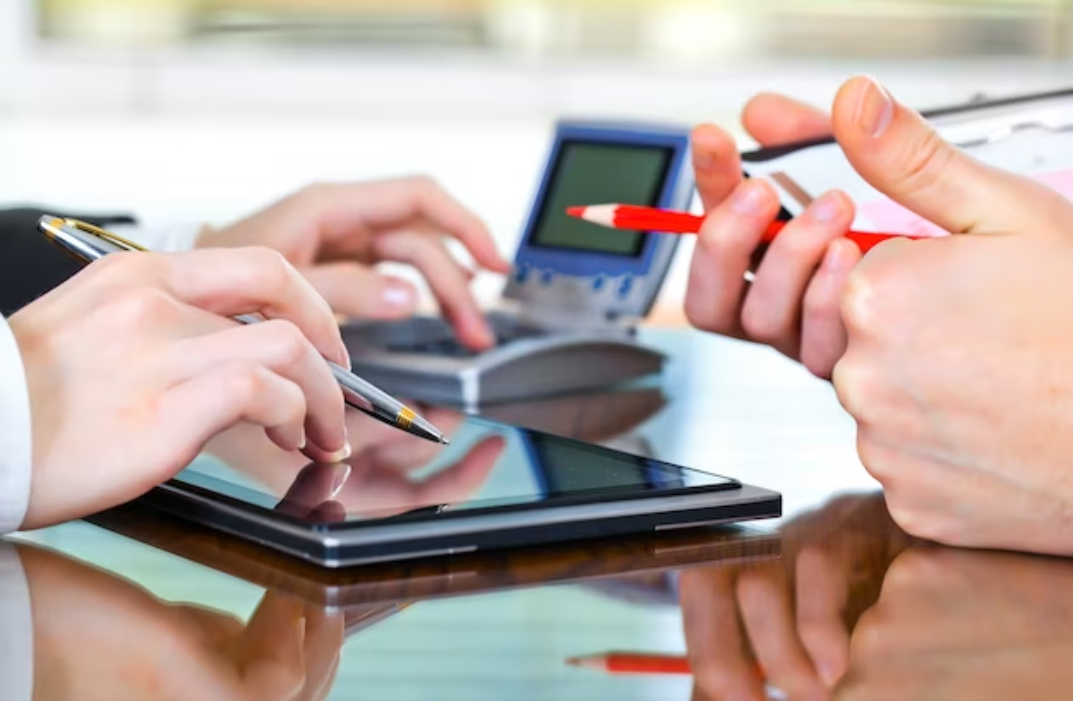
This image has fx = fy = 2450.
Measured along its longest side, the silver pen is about 14 cm.
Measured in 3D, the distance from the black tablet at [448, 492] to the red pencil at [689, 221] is 18 cm.
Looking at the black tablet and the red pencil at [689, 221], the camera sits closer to the black tablet.
